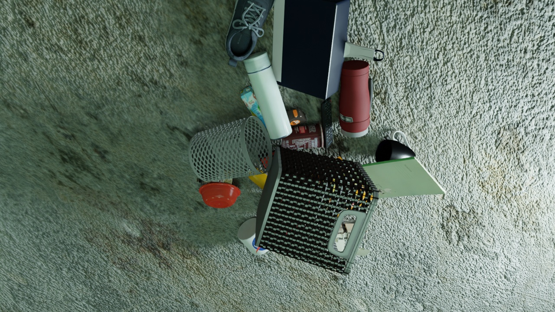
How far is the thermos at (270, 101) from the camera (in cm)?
105.3
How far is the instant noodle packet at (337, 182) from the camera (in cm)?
129.6
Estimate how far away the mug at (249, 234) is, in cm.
135.0
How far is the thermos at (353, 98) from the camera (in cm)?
109.6
